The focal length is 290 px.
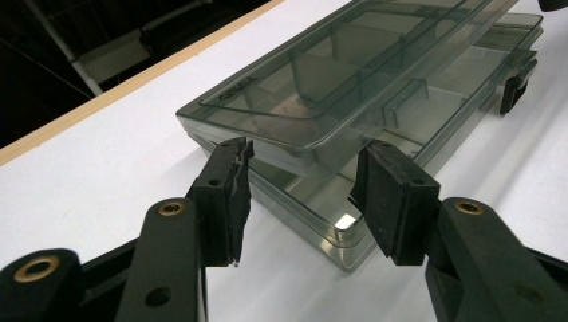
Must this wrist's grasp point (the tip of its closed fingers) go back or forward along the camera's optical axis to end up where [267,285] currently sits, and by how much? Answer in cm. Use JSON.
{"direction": "forward", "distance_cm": 2.9}

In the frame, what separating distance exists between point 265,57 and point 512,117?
16.9cm

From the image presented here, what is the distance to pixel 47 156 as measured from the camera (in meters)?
0.28

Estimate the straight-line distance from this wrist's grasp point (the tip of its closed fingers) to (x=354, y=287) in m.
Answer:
0.06

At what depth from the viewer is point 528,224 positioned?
5.27 inches

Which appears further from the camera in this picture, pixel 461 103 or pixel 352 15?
pixel 352 15

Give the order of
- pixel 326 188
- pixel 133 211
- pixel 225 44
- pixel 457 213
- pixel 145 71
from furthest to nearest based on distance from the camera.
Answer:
pixel 145 71, pixel 225 44, pixel 133 211, pixel 326 188, pixel 457 213

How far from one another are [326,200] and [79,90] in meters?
1.79

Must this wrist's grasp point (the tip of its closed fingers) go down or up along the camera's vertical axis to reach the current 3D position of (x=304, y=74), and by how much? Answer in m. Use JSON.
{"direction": "up", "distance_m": 0.070}

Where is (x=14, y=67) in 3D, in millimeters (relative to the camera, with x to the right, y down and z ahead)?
(-1257, -433, 1349)

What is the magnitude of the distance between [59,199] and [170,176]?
0.09 meters

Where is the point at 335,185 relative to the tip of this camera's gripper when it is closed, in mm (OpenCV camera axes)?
(21, 9, 61)

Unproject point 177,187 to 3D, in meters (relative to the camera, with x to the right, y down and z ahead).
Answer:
(-0.075, 0.019, 0.205)

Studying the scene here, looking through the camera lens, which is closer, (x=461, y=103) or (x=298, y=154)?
(x=298, y=154)

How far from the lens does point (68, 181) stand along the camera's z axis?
238mm

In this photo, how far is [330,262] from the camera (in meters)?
0.14

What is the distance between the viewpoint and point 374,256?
0.14 m

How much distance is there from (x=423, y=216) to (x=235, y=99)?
0.15 meters

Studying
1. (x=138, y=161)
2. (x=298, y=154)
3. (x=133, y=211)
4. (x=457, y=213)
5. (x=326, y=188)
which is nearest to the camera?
(x=457, y=213)

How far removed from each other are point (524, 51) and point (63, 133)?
0.39 m

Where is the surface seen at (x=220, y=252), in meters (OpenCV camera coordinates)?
(-0.017, 0.026, 0.080)

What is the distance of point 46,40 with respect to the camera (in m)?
1.39

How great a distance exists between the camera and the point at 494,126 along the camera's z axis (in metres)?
0.18

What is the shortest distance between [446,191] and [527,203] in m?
0.04

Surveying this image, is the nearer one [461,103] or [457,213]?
[457,213]

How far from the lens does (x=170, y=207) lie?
0.244 ft

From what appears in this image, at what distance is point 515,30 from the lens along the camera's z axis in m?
0.19
